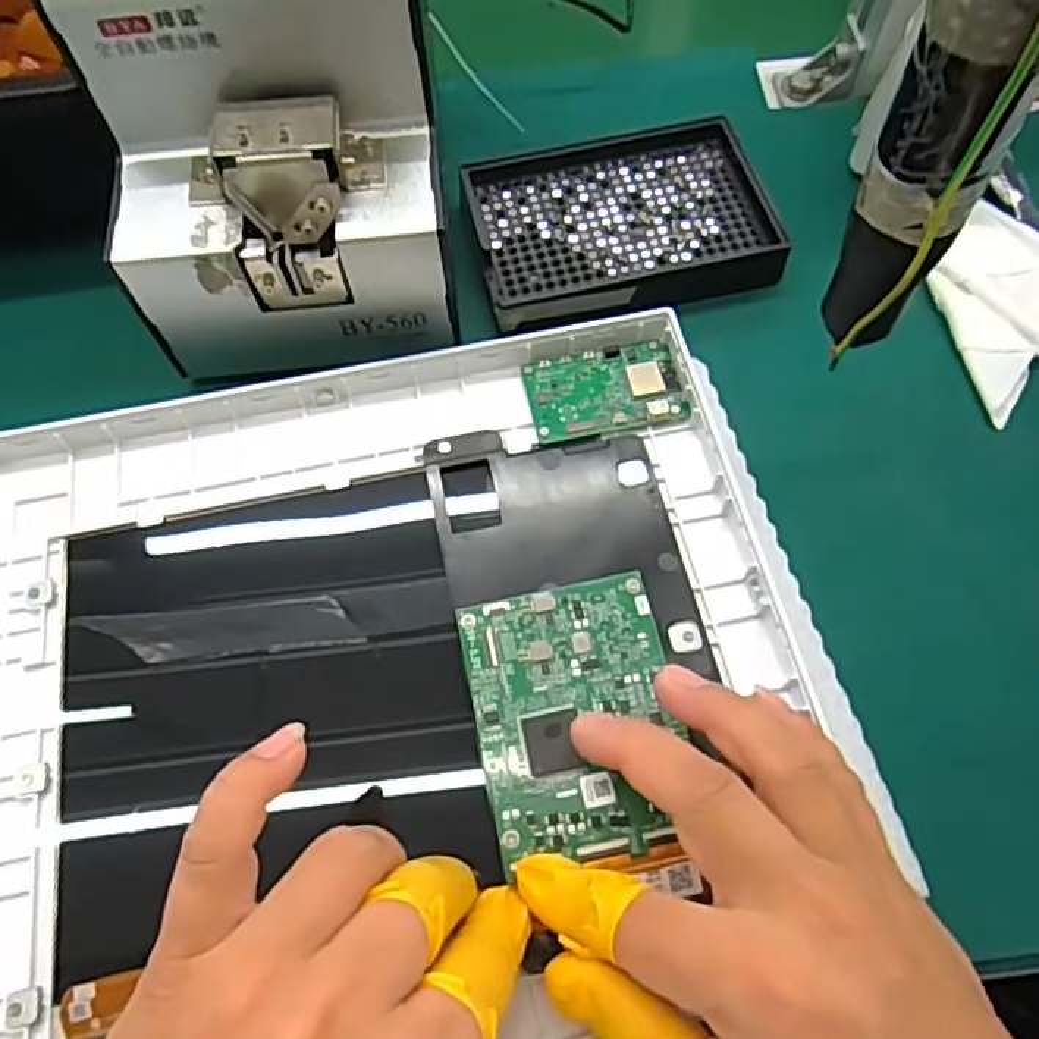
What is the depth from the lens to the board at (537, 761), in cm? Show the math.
Opposite edges: (550, 587), (603, 852)
True span across the line of sight ~ 9.3 cm
Span in the image = sqrt((603 - 550)**2 + (852 - 587)**2) = 270 px
Focal length ~ 820 px
Depth = focal length * true span / span in the image = 820 * 9.3 / 270 = 28.2 cm
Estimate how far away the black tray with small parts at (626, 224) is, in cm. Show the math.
Opposite edges: (482, 274), (778, 217)
True span across the line of sight ~ 14.3 cm
Span in the image = sqrt((778 - 482)**2 + (274 - 217)**2) = 301 px
Depth = focal length * true span / span in the image = 820 * 14.3 / 301 = 39.0 cm
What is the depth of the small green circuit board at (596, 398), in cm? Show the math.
Opposite edges: (529, 407), (682, 378)
True span across the line of sight ~ 6.5 cm
Span in the image = sqrt((682 - 529)**2 + (407 - 378)**2) = 156 px
Depth = focal length * true span / span in the image = 820 * 6.5 / 156 = 34.2 cm
